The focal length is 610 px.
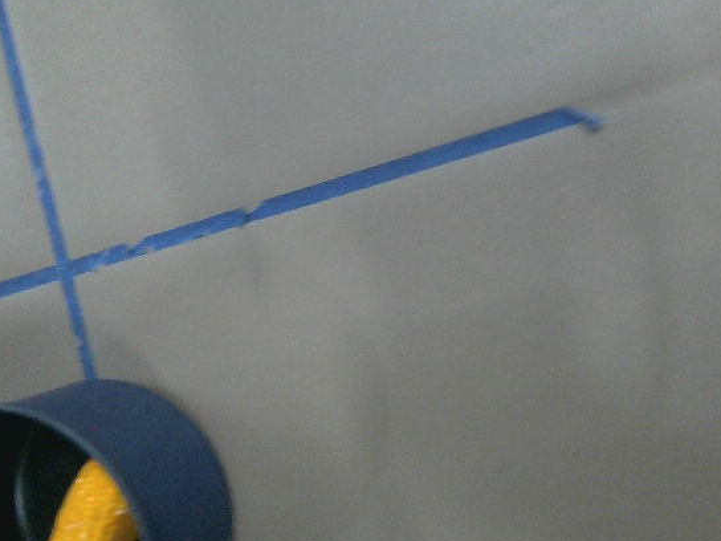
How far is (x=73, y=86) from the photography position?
383 mm

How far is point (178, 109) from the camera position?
364 mm

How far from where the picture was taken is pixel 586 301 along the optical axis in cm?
30.7

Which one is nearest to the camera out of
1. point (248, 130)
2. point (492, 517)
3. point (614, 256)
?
point (614, 256)

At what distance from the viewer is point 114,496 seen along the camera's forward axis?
351 mm

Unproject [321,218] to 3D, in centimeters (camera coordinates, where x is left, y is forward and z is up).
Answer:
(2.2, 34.4, 2.9)

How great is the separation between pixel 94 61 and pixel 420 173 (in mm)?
213

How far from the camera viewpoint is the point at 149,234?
1.231ft

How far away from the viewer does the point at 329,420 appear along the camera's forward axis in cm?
35.1

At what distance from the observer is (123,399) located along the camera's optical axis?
34.8cm

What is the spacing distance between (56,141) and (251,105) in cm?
13.4

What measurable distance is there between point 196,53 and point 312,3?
0.074 metres

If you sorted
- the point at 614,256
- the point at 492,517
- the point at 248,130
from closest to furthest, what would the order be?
the point at 614,256 < the point at 492,517 < the point at 248,130

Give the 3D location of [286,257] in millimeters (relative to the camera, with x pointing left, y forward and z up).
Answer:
(42, 352, 7)

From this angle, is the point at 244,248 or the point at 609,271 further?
the point at 244,248

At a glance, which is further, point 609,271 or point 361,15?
point 361,15

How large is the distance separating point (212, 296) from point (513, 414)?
0.607 feet

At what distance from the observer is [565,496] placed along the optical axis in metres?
0.315

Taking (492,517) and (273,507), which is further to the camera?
(273,507)

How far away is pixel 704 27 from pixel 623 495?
233 millimetres

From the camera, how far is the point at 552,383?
1.031 ft

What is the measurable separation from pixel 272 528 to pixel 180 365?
112 mm

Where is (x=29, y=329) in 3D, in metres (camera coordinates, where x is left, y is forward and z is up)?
(0.214, 0.405, -0.038)
